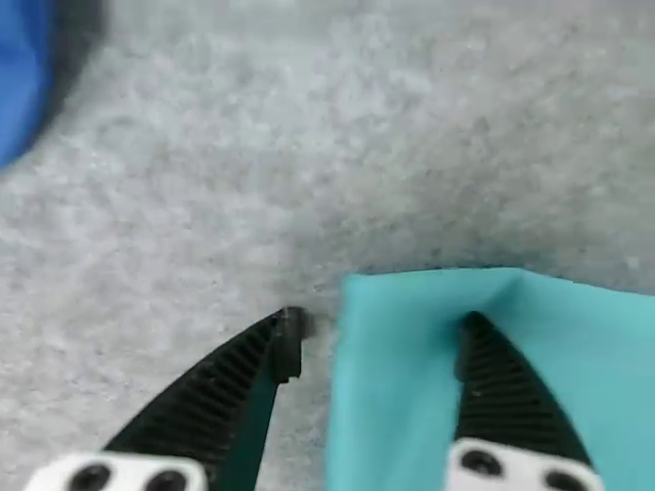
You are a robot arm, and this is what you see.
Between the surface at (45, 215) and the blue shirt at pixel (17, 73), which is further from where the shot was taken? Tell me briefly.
I'd go with the surface at (45, 215).
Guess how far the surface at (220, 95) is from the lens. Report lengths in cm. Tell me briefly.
It's roughly 9.6 centimeters from the lens.
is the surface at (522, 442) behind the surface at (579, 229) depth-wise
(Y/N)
N.
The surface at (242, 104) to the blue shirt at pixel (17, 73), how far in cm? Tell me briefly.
Around 4.1 centimeters, point to point.
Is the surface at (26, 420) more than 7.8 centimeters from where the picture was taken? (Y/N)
Y.
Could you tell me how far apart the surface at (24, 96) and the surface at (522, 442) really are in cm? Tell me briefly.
Around 10.8 centimeters, point to point.
